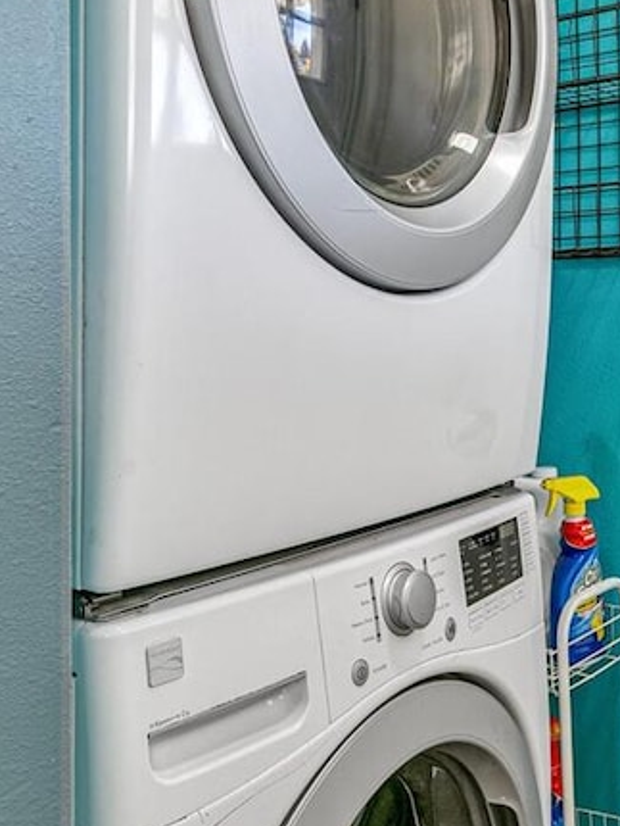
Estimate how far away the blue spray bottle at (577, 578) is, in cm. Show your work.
Endpoints: (572, 476), (577, 667)
Real size ≈ 26.5 cm
Apparent size = sqrt((577 - 572)^2 + (667 - 476)^2) = 191 px
Focal length ≈ 1030 px
Depth = focal length * real size / apparent size = 1030 * 26.5 / 191 = 142.9 cm
